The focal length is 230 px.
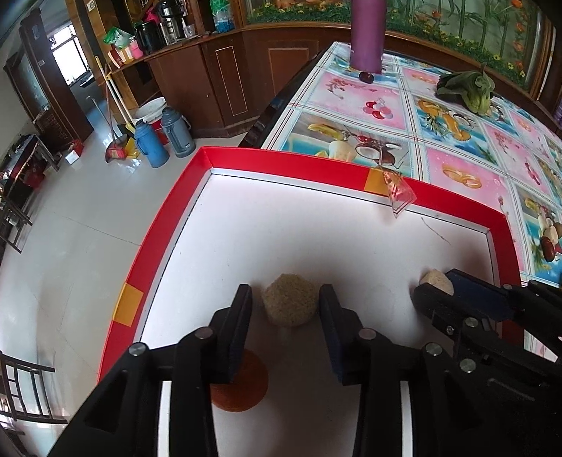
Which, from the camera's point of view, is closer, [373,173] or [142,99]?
[373,173]

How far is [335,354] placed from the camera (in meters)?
0.074

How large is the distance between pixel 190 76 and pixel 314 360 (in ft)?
4.744

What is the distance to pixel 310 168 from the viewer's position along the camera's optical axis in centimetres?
15.4

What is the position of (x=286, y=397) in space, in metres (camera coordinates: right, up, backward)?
(0.003, -0.090, -0.097)

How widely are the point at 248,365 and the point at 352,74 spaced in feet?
1.365

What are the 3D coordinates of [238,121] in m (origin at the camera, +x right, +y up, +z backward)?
(-0.284, 0.710, -1.375)

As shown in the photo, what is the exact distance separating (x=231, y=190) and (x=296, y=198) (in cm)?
5.0

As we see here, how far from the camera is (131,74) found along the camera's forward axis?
3.783 feet

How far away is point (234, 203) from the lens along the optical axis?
0.163m

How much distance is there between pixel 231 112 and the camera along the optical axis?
4.265 ft

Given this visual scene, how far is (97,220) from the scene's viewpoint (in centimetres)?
121.4

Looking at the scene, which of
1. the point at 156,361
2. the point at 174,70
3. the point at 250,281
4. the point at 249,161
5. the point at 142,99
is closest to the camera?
the point at 156,361

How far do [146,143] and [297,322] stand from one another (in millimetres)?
1514

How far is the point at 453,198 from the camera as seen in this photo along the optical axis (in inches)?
5.17

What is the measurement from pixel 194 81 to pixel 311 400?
1.463 metres

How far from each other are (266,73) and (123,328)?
1385 millimetres

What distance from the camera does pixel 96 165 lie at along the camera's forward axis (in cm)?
160.8

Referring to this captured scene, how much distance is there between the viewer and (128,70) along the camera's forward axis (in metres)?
1.099

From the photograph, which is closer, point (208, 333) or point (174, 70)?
point (208, 333)

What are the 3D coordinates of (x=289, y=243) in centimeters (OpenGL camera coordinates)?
(0.6, -0.9, -14.5)

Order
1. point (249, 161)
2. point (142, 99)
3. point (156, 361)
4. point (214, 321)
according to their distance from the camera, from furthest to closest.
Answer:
1. point (142, 99)
2. point (249, 161)
3. point (214, 321)
4. point (156, 361)
